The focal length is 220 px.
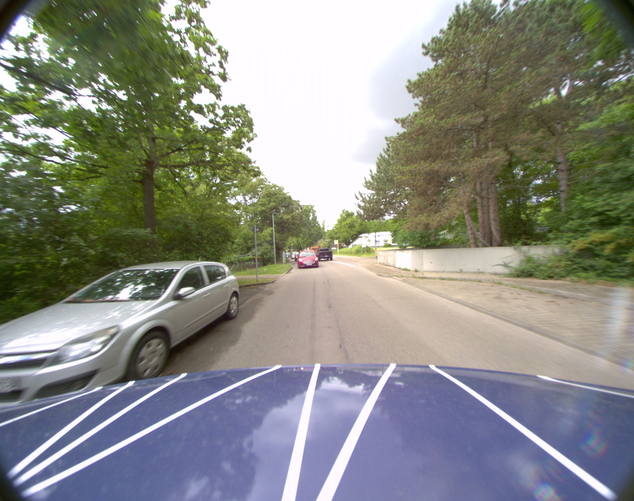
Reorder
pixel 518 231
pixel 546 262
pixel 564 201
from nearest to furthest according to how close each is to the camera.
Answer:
pixel 546 262, pixel 564 201, pixel 518 231

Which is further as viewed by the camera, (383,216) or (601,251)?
(383,216)

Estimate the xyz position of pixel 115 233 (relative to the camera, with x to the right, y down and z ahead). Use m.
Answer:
(-5.72, -0.54, 6.26)

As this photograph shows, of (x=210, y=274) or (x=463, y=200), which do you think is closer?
(x=210, y=274)

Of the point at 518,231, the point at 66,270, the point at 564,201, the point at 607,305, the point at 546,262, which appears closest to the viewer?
the point at 66,270

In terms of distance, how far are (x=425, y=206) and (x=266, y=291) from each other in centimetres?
783

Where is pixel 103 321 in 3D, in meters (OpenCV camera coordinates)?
(-2.65, 0.85, 2.75)

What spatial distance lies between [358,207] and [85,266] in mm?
22606

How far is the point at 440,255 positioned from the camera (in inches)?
422

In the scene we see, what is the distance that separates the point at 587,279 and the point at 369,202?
20589 mm

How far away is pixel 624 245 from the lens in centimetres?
596

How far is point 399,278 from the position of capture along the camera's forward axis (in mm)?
10676

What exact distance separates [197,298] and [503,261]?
35.5ft

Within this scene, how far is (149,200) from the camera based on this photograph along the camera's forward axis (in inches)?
307

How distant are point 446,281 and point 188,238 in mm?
10769

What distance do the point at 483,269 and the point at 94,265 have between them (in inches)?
507

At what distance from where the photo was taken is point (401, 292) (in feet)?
26.8

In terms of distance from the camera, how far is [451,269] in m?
10.3

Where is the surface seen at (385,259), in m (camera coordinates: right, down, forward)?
(4.87, 0.50, 16.03)

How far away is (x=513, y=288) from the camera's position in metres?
7.12

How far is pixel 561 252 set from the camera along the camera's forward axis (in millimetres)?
7636

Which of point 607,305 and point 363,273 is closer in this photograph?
point 607,305

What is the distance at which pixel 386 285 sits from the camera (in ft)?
32.1
